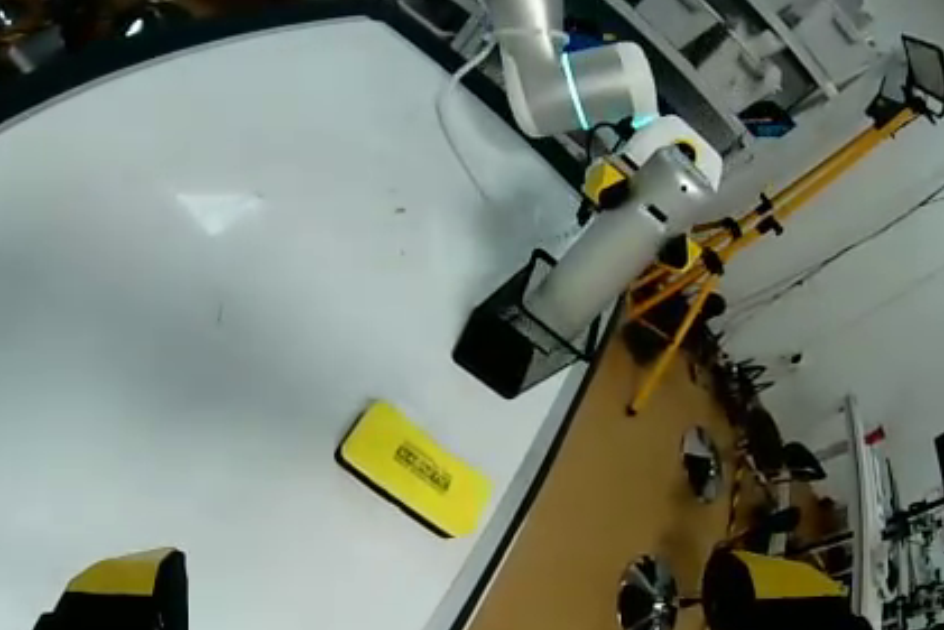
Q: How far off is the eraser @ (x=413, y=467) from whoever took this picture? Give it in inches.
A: 12.7 in, roughly.
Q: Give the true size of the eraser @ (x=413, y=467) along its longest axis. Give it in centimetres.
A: 11.3 cm.
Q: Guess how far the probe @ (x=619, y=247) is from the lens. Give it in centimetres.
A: I'd estimate 29.2 cm.
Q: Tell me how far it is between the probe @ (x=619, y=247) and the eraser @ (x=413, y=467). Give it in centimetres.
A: They're about 20.5 cm apart.
